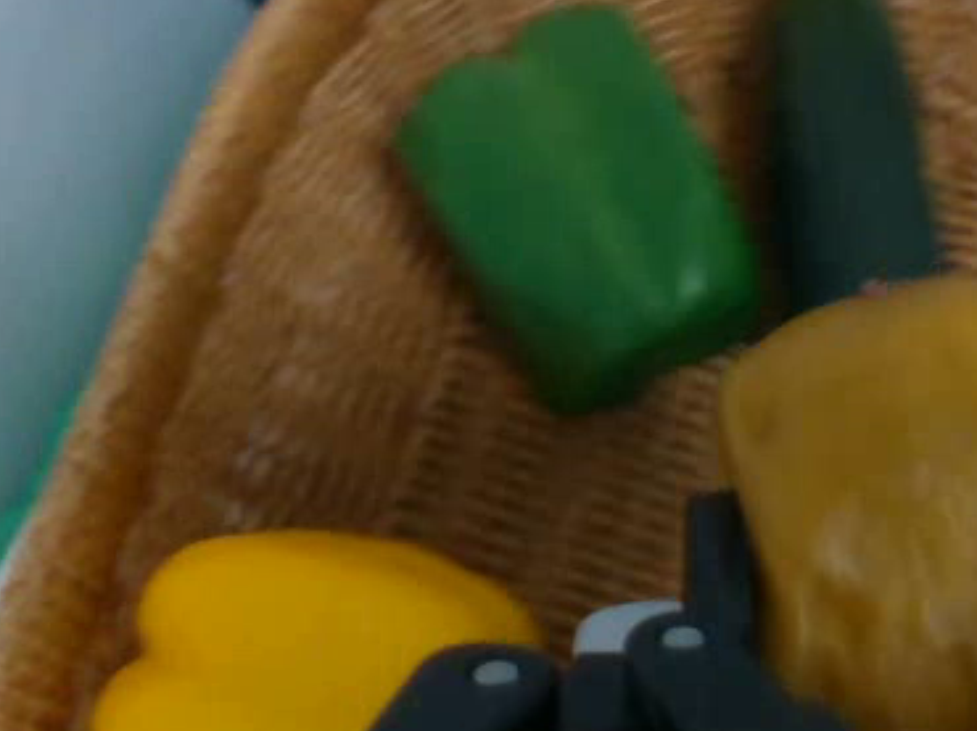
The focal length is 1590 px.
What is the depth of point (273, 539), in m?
0.32
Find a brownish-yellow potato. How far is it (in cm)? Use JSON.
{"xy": [943, 534], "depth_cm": 16.7}
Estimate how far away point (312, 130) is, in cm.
35.5
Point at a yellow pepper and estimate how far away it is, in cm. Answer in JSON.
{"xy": [283, 671], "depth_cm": 30.0}
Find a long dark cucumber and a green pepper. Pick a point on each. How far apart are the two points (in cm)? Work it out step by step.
Long dark cucumber: pixel (848, 138), depth: about 36.1 cm
Green pepper: pixel (576, 201), depth: about 34.6 cm
Difference across the image: about 6.3 cm
Depth difference = 36.1 - 34.6 = 1.5 cm
Total distance = sqrt(difference across the image^2 + depth difference^2) = sqrt(6.3^2 + 1.5^2) = 6.5 cm
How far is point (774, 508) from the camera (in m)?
0.18
